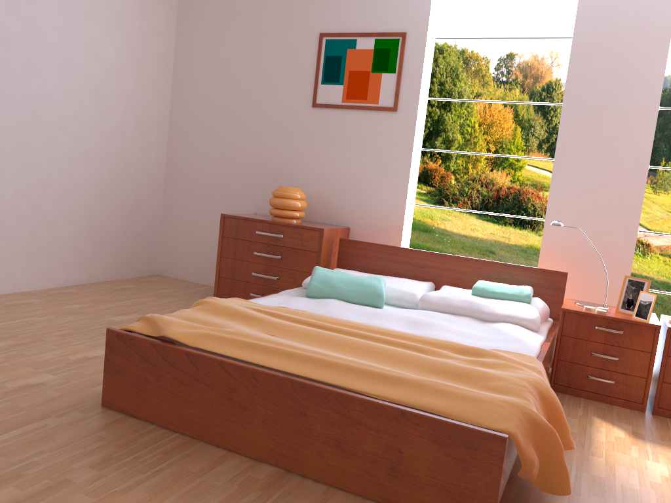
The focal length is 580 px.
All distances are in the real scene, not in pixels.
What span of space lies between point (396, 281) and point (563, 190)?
1154mm

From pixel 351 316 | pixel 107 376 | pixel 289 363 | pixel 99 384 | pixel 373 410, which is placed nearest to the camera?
pixel 373 410

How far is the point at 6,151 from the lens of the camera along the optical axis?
138 inches

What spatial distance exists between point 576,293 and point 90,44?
3.55 m

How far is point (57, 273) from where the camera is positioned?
3974mm

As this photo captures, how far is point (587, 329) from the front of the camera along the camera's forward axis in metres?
2.84

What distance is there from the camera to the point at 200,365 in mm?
1936

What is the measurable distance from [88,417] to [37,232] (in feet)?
7.11

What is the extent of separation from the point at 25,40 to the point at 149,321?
7.73 feet

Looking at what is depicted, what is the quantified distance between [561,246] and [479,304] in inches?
35.3

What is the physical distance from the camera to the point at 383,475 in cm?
168

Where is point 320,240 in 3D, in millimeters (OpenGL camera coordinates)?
(-95, 70, -3746)

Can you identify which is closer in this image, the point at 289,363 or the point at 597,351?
the point at 289,363

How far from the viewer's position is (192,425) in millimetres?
1964

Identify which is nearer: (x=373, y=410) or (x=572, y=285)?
(x=373, y=410)

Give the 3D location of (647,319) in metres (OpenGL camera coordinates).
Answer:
(1.46, -0.32, -2.72)

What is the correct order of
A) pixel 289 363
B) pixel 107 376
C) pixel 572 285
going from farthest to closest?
pixel 572 285, pixel 107 376, pixel 289 363

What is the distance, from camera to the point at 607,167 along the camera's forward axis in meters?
3.39

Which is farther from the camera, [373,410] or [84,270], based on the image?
[84,270]

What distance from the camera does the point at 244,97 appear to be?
4.41 meters

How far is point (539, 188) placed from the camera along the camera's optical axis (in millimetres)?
5530

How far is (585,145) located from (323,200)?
5.74 ft

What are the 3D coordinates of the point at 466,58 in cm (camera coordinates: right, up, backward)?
(128, 188, -568)
